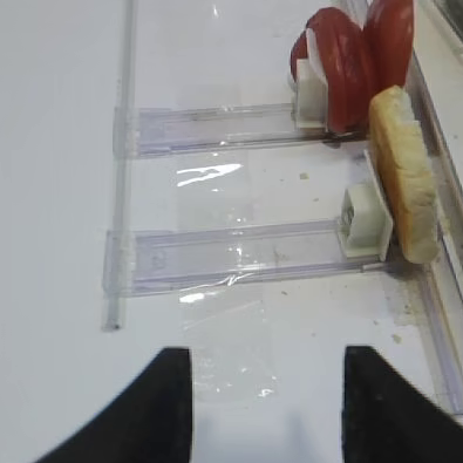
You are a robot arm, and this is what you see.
- the tomato slice at <388, 28> position wrt fingertips (m; positive means right and up and forward): [0.07, 0.07, 0.25]
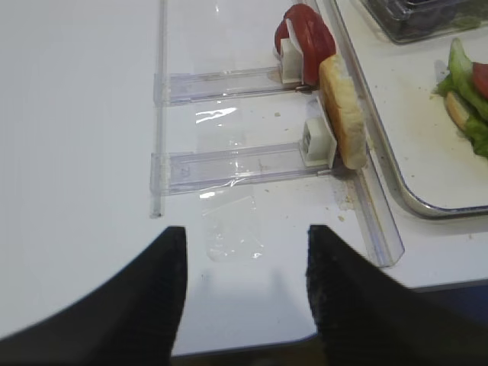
- the slice at <341, 102> position wrt fingertips (m; positive means right and up and forward): [0.07, 0.02, 0.15]
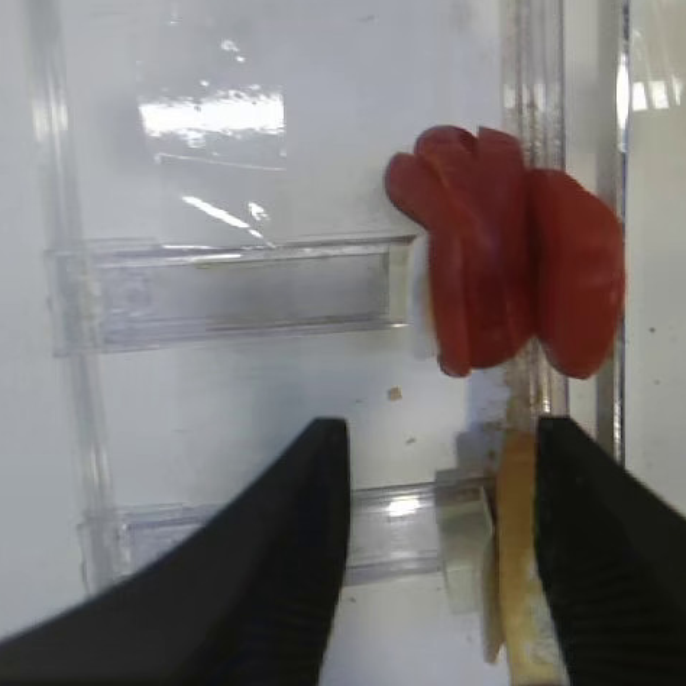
- the tomato slice at <579, 236> position wrt fingertips (m; count right and up and forward as positive): [0.04, 0.02, 0.09]
